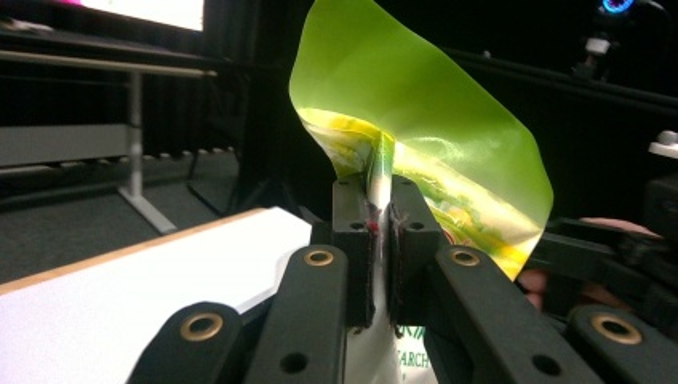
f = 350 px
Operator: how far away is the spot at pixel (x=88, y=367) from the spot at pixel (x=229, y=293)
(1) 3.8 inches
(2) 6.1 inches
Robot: 2
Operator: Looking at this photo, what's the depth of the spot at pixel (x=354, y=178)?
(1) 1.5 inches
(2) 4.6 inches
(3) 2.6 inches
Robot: 2
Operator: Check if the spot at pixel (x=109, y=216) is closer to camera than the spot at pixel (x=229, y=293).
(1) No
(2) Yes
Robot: 1
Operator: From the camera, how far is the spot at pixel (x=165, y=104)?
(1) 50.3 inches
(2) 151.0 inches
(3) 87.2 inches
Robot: 3
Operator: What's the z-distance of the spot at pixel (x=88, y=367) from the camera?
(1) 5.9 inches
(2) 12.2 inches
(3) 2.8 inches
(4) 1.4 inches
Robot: 2
